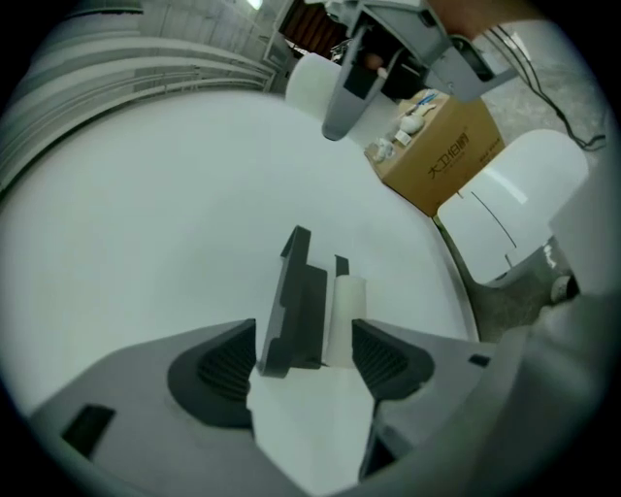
[request] Are the camera and the old roll @ (346, 315) separated by more than 8 centimeters?
[reply] yes
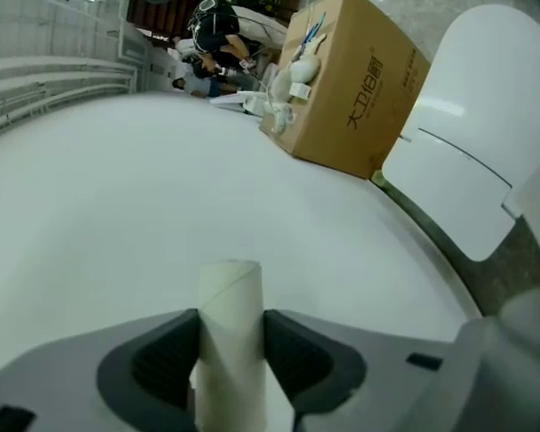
[request] Are the camera and the tube @ (230, 350) separated by more than 6 centimeters?
[reply] yes
